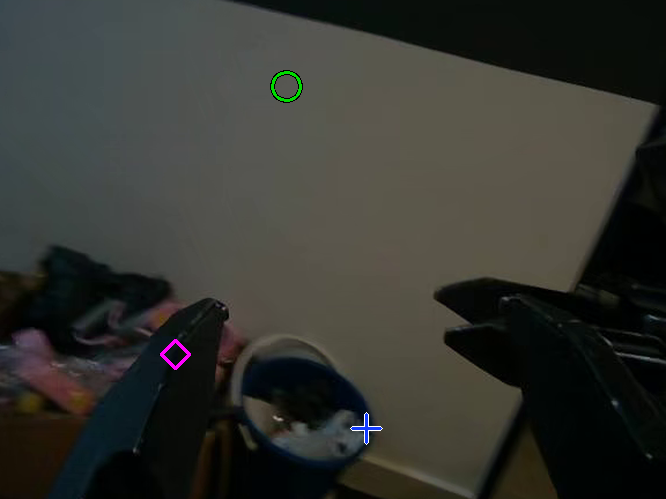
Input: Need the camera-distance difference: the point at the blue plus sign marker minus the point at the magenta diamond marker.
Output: Roughly 86.7 cm.
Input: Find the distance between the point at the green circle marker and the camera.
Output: Estimated at 92.1 cm.
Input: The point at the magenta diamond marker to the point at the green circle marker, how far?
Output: Straight line: 91.0 cm.
